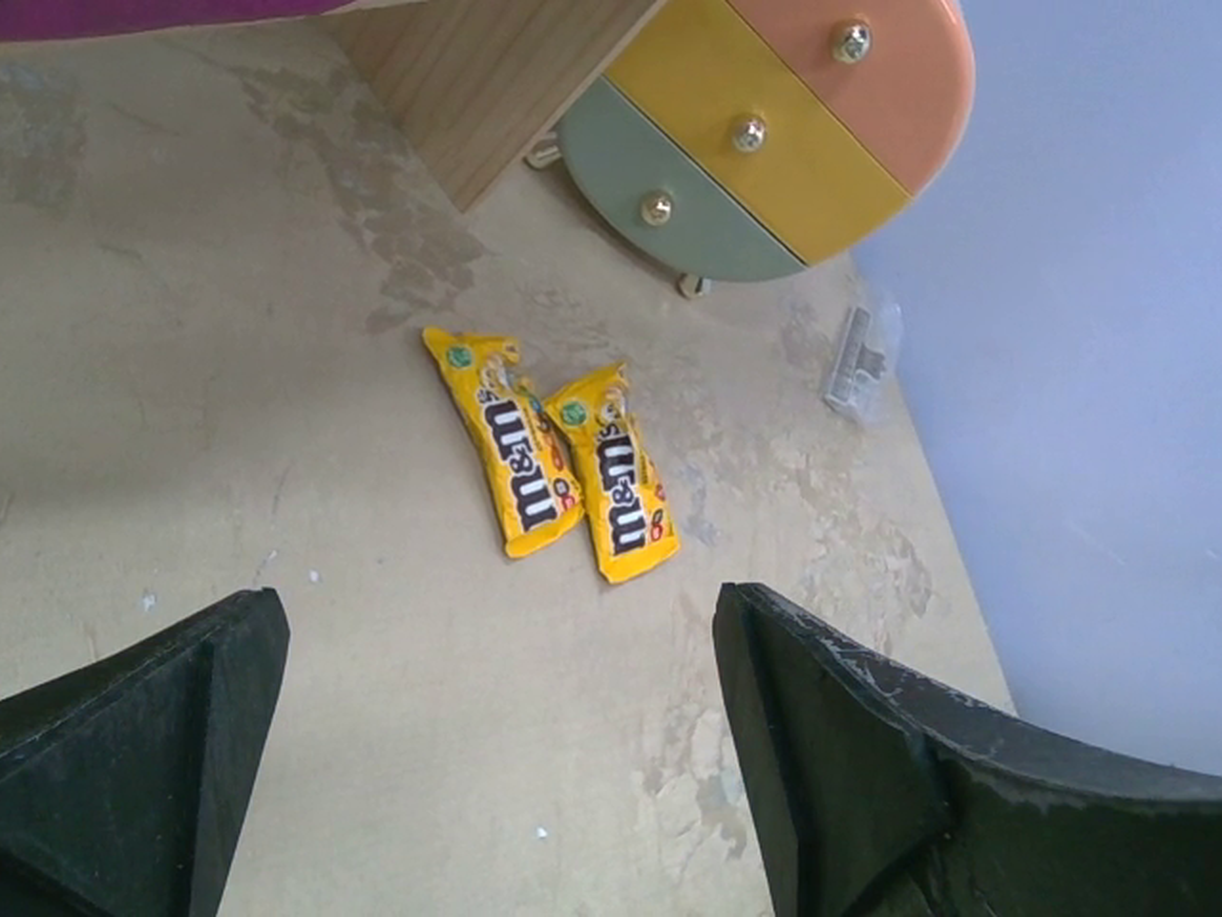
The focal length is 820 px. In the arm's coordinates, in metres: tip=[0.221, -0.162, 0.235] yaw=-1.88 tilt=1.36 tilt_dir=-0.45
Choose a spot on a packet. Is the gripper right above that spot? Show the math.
Packet: at (501, 411)
Spot straight below the gripper: (179, 758)
Error right in the image ≈ 0.125 m
Error up in the image ≈ 0.188 m
Image right, in the arm's axes = (cos(yaw), sin(yaw)) = (cos(-1.88), sin(-1.88)) = (-0.304, -0.953)
Image up, in the arm's axes = (-sin(yaw), cos(yaw)) = (0.953, -0.304)
Move = error right * image right + error up * image up = 0.125 * (-0.304, -0.953) + 0.188 * (0.953, -0.304) = (0.141, -0.176) m
Goal = tip + move = (0.221, -0.162) + (0.141, -0.176) = (0.362, -0.338) m
Distance to move = sqrt(0.141^2 + (-0.176)^2) = 0.226 m
Lined up (within 0.02 m)? 0.226 >= 0.02, so no
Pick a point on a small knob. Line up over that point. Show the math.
Small knob: at (850, 48)
Spot straight below the gripper: (179, 758)
Error right in the image ≈ 0.220 m
Error up in the image ≈ 0.357 m
Image right, in the arm's axes = (cos(yaw), sin(yaw)) = (cos(-1.88), sin(-1.88)) = (-0.304, -0.953)
Image up, in the arm's axes = (-sin(yaw), cos(yaw)) = (0.953, -0.304)
Move = error right * image right + error up * image up = 0.220 * (-0.304, -0.953) + 0.357 * (0.953, -0.304) = (0.273, -0.318) m
Goal = tip + move = (0.221, -0.162) + (0.273, -0.318) = (0.494, -0.480) m
Distance to move = sqrt(0.273^2 + (-0.318)^2) = 0.419 m
Lined up before the move (within 0.02 m)? 0.419 >= 0.02, so no
